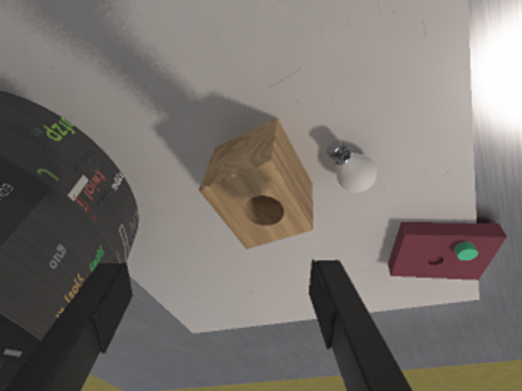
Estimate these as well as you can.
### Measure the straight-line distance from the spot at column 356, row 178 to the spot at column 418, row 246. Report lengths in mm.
95

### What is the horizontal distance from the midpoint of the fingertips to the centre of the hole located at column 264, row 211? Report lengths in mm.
17

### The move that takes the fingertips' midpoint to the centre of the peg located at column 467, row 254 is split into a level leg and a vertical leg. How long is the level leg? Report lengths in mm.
182

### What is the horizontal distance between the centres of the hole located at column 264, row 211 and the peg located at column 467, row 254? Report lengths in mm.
165

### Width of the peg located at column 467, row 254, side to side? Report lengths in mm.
13

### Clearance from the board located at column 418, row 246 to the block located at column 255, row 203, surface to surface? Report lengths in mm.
82

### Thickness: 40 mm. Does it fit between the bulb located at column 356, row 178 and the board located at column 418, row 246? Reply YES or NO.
YES

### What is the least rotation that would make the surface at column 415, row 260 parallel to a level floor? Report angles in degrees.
0

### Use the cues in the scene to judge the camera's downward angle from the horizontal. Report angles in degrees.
51

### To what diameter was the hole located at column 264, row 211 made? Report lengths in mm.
26

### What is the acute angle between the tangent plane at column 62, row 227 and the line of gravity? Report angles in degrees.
4

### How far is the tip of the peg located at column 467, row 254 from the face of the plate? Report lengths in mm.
8

